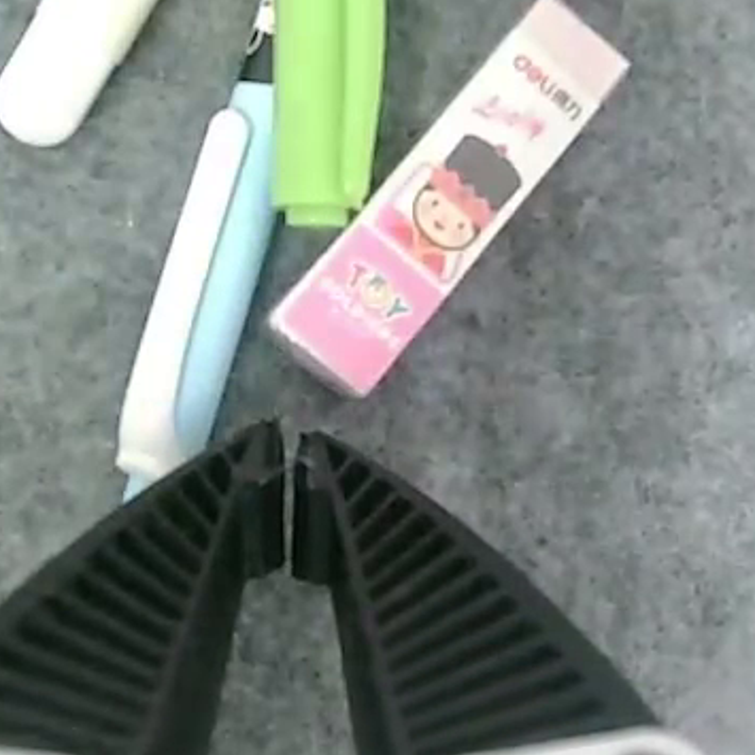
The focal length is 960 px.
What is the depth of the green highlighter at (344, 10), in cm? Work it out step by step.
Actual size: about 1.4 cm
Edge pixels: (275, 10), (386, 10)
Size in pixels = 386 - 275 = 111 px
Distance = focal length * actual size / size in pixels = 960 * 1.4 / 111 = 12.1 cm
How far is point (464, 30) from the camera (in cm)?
14.1
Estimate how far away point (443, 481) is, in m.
0.138
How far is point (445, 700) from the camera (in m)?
0.084
